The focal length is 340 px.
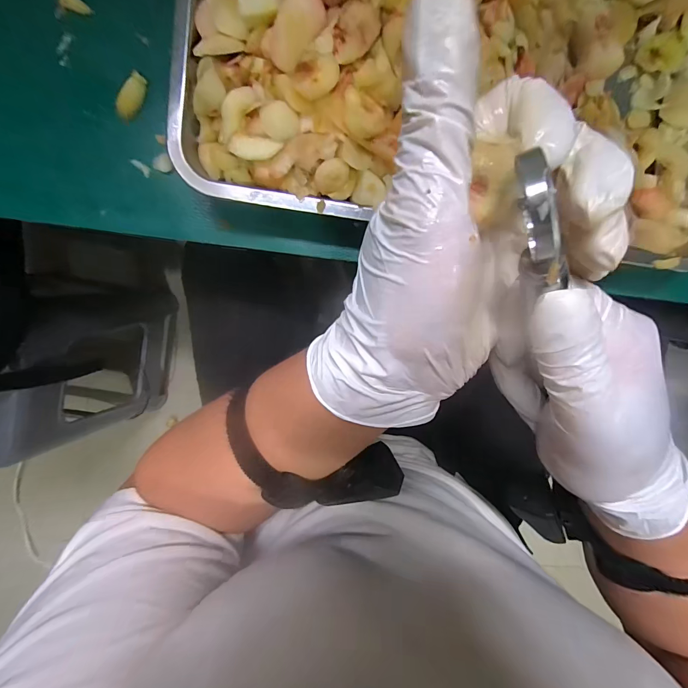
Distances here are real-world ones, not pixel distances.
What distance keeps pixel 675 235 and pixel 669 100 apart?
0.14 m

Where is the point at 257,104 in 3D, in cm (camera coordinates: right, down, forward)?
(-6.5, -18.1, 25.6)

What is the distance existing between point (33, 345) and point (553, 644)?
0.78 metres

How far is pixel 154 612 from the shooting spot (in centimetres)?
18.2

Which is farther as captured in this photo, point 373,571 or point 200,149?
point 200,149

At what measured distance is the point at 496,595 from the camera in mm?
216

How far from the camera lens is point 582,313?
116 mm

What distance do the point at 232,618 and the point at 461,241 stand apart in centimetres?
20.6

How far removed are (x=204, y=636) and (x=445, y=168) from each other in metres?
0.23

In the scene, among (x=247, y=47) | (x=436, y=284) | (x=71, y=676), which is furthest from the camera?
(x=247, y=47)

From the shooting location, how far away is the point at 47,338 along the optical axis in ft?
2.07

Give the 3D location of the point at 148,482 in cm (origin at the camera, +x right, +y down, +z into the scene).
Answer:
(-13.8, 9.8, 24.8)

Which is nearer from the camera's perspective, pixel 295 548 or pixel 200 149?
pixel 295 548

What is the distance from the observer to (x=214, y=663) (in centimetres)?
16.1

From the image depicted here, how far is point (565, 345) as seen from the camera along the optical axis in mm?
119

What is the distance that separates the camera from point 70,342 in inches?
27.17

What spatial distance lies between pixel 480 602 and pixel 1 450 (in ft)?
2.59

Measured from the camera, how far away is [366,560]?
227mm

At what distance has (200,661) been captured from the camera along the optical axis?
161 millimetres

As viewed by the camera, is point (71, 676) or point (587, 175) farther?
point (71, 676)

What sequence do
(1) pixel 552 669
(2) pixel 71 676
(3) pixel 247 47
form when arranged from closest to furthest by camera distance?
1. (2) pixel 71 676
2. (1) pixel 552 669
3. (3) pixel 247 47

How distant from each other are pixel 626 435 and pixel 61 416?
0.86 meters

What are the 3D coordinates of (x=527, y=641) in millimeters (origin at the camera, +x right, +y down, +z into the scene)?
(101, 163, 191)
